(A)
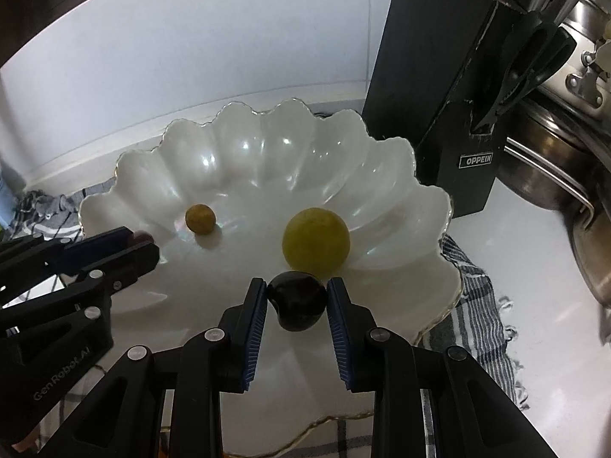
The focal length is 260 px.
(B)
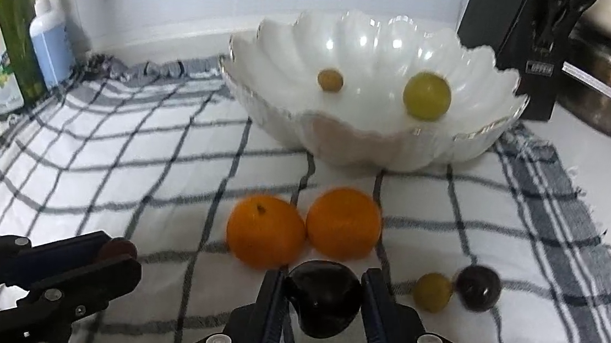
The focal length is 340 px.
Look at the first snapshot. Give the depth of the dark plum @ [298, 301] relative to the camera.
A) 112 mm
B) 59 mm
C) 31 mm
A
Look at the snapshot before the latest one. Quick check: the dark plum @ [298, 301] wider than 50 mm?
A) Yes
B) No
B
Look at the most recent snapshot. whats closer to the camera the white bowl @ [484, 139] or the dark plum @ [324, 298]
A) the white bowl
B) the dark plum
B
